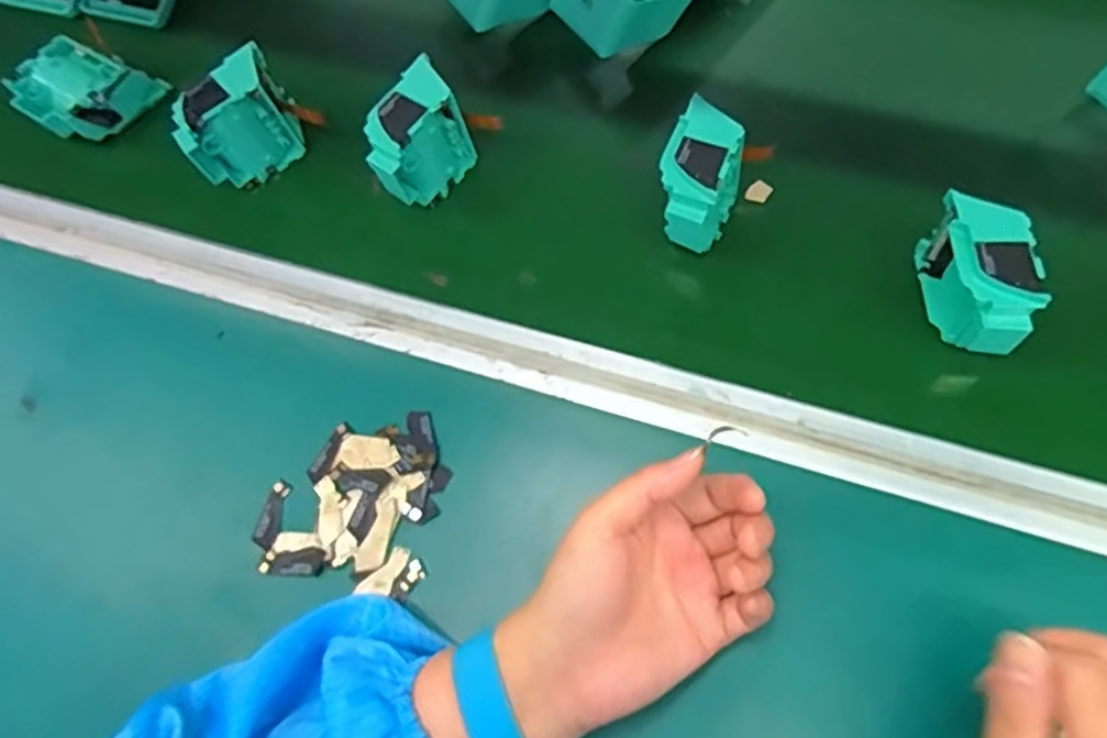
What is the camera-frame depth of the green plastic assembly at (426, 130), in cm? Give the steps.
Edge pixels: (384, 93), (451, 190)
Real size across the view ≈ 7.9 cm
Size in the image = √((451 - 384)² + (190 - 93)²) = 118 px
Focal length ≈ 730 px
Depth = focal length × real size / size in the image = 730 × 7.9 / 118 = 48.9 cm
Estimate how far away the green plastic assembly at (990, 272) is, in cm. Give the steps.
Edge pixels: (981, 198), (982, 354)
Real size across the view ≈ 9.1 cm
Size in the image = √((982 - 981)² + (354 - 198)²) = 156 px
Depth = focal length × real size / size in the image = 730 × 9.1 / 156 = 42.6 cm
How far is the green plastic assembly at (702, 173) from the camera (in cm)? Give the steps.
Edge pixels: (726, 114), (671, 243)
Real size across the view ≈ 8.9 cm
Size in the image = √((726 - 671)² + (243 - 114)²) = 140 px
Depth = focal length × real size / size in the image = 730 × 8.9 / 140 = 46.4 cm
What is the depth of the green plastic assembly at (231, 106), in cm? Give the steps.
Edge pixels: (210, 70), (275, 176)
Real size across the view ≈ 8.7 cm
Size in the image = √((275 - 210)² + (176 - 70)²) = 124 px
Depth = focal length × real size / size in the image = 730 × 8.7 / 124 = 51.2 cm
